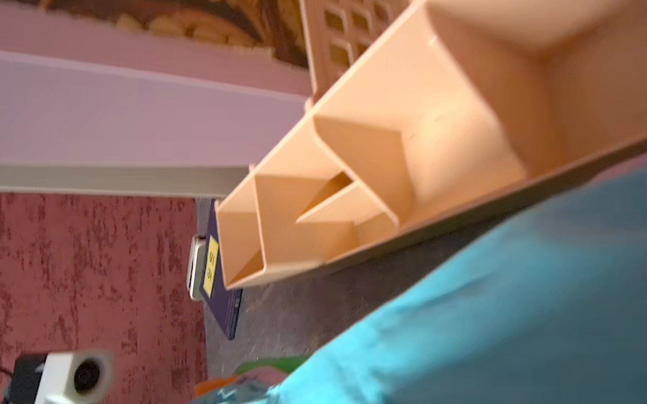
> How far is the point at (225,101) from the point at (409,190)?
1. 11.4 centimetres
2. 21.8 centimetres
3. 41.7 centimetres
1
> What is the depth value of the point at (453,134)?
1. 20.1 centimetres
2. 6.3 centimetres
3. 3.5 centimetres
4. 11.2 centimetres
1
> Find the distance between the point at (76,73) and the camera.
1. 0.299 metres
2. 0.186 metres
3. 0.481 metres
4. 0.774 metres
2
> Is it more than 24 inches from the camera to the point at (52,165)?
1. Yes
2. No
2
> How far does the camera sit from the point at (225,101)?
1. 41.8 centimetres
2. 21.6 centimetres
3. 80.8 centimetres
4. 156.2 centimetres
2
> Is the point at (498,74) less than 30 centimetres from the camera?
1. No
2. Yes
2
